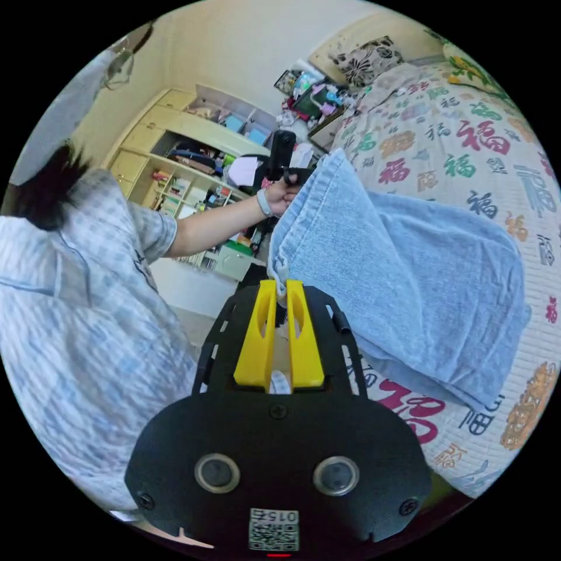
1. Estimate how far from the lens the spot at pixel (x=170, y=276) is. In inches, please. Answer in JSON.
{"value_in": 90.8}
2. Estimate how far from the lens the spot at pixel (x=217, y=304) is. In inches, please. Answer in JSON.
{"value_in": 110.9}
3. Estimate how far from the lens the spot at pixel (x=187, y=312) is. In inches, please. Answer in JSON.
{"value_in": 102.3}
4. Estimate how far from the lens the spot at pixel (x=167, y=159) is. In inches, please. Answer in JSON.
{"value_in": 59.7}
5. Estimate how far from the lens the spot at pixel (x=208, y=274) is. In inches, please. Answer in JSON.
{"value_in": 100.7}
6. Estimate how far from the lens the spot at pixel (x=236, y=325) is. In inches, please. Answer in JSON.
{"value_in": 3.2}
